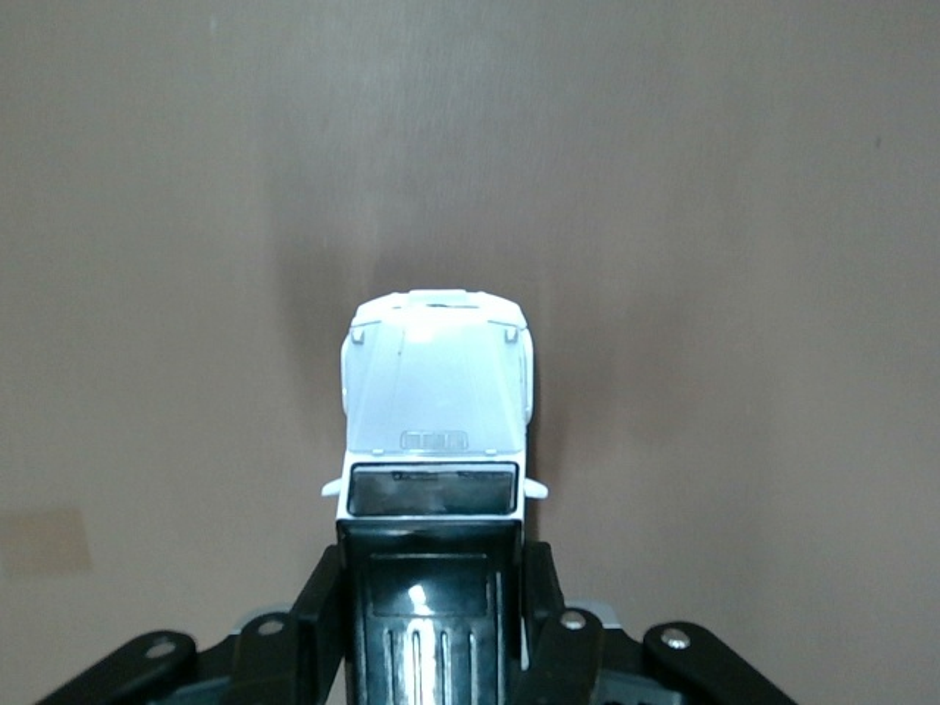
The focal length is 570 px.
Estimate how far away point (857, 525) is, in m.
0.18
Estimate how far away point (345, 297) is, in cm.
17.3
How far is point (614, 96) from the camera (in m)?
0.16
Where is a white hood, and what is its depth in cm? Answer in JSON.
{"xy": [435, 391], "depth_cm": 13.8}
